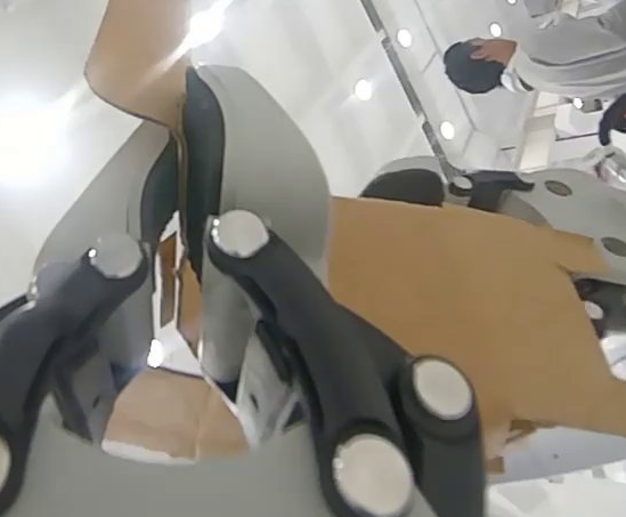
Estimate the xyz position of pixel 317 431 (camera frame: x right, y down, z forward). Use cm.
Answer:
(0.0, 1.9, 7.2)

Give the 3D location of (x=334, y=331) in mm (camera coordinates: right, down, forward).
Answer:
(3, 9, 81)

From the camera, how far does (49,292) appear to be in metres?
0.080

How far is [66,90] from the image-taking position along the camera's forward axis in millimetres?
3960

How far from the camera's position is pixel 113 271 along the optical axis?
0.083m

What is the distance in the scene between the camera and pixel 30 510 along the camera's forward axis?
0.059 m

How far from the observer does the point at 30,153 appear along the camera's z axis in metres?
3.763

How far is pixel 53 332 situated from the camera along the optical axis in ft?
0.246

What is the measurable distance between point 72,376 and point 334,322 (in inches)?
1.47

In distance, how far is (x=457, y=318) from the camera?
0.180 metres

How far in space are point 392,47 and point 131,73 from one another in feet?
21.352

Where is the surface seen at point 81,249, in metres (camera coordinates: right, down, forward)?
(-0.037, 0.000, 0.089)

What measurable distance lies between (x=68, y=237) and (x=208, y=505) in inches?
1.86

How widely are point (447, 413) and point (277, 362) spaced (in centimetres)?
2.1

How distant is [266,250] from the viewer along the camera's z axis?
8.8 centimetres

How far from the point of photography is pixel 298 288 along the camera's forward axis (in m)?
0.085
